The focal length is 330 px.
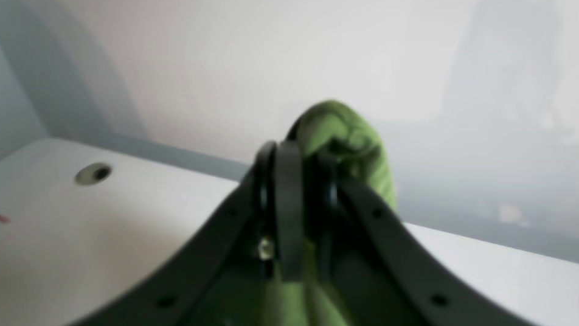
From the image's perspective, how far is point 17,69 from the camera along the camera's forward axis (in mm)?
836

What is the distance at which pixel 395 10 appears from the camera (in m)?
0.48

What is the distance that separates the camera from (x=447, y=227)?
0.65 m

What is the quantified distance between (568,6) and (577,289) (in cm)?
40.0

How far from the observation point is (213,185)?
68.2cm

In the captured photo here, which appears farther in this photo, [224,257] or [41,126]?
[41,126]

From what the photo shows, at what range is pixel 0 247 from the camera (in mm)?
571

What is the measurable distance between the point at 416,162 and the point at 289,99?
0.843 ft

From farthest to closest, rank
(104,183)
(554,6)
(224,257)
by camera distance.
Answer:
(104,183)
(554,6)
(224,257)

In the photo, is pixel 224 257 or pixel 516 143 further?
pixel 516 143

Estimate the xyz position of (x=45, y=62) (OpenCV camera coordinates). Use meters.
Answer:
(-0.552, -0.226, 0.792)

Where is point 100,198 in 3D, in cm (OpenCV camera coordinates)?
(-36.5, 7.0, 65.9)

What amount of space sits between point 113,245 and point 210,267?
58.7 cm

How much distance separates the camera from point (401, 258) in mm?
66

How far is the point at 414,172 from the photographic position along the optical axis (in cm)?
60.9

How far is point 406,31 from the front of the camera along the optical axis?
1.616 feet

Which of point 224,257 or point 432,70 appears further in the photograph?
point 432,70

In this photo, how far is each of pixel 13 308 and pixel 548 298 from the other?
0.78 m

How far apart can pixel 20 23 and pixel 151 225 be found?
1.800ft

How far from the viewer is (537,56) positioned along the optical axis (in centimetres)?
44.8

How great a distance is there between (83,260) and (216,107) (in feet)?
1.17

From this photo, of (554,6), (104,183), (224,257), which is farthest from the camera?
(104,183)

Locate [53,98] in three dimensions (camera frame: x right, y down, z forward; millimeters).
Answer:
(-575, -155, 849)
